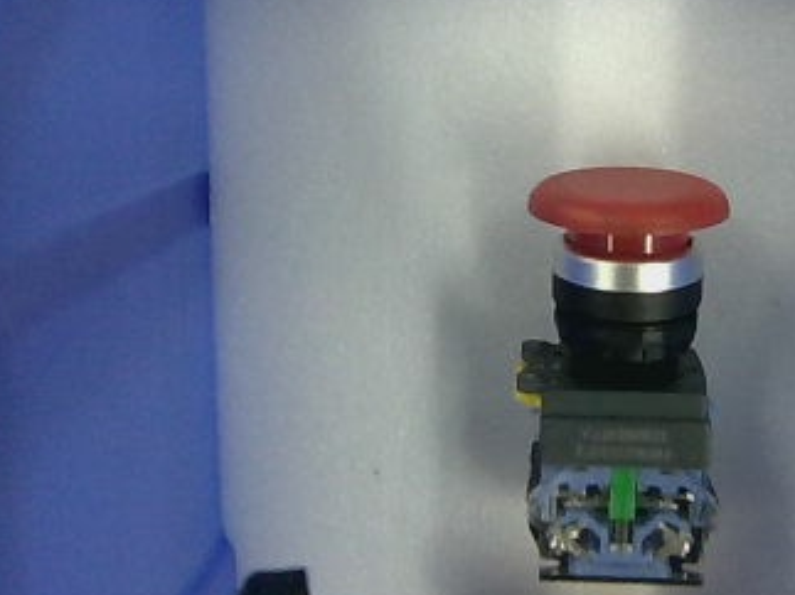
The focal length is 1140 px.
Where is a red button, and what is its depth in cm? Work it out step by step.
Position in the image: (621, 215)
Edge pixels: (535, 213), (727, 213)
Span in pixels = 727 - 535 = 192 px
Actual span ~ 3.8 cm
Distance from the camera = focal length * actual span / span in pixels = 1140 * 3.8 / 192 = 22.6 cm
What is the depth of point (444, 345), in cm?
24.8
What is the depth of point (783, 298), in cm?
24.6
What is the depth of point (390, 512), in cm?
25.4
